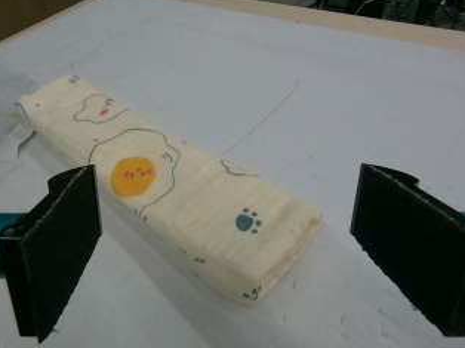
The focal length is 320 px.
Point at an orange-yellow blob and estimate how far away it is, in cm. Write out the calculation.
Location: (132, 175)
Edges: (110, 176), (154, 176)
Size in the image = 154 - 110 = 44 px
True size: about 3.2 cm
Depth = focal length * true size / size in the image = 320 * 3.2 / 44 = 23.3 cm
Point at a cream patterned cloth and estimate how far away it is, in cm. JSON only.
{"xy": [234, 225], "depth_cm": 17.8}
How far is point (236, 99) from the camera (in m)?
0.305
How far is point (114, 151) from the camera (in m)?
0.243
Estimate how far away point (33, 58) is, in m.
0.460
